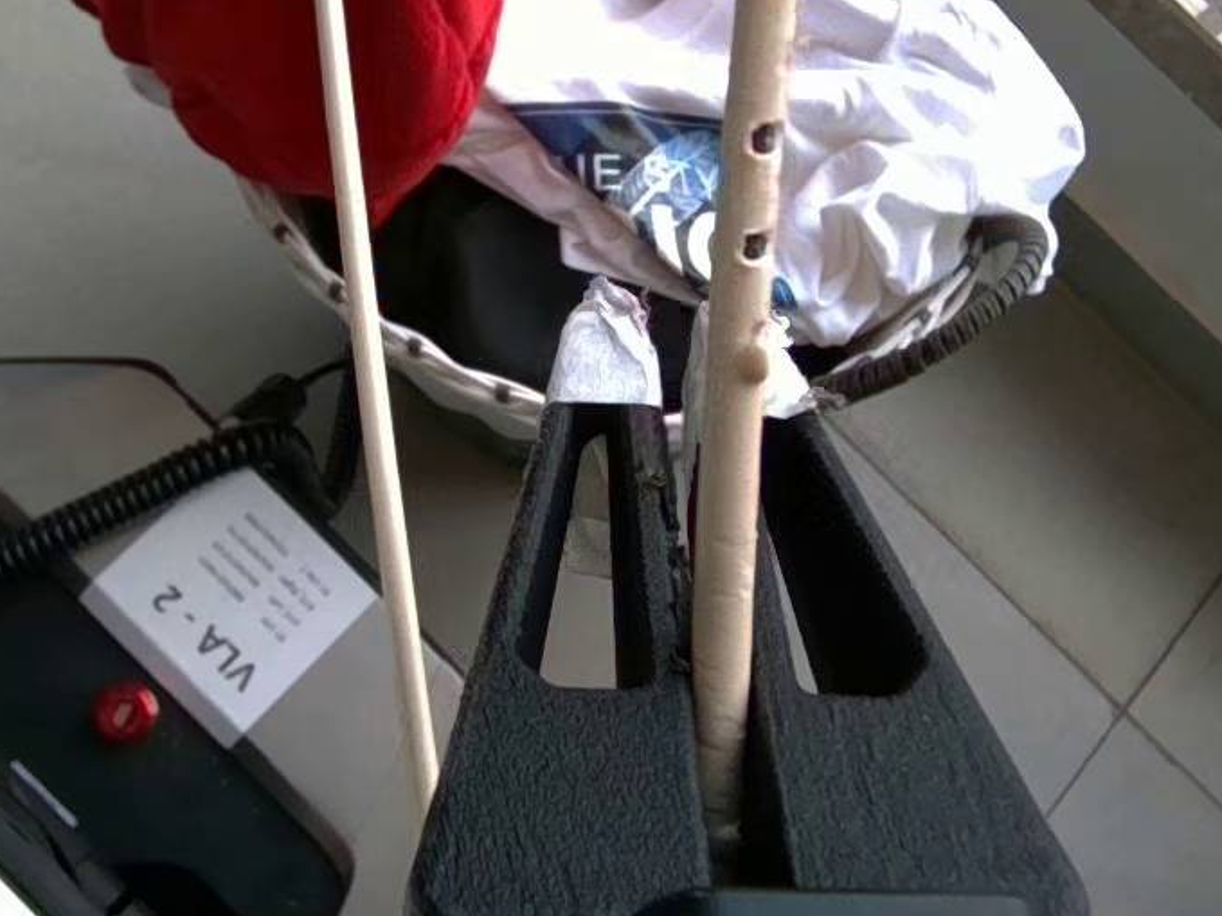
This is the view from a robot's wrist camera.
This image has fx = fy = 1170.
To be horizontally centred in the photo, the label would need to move right.
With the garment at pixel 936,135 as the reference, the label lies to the left in the picture.
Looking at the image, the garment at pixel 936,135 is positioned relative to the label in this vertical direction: up.
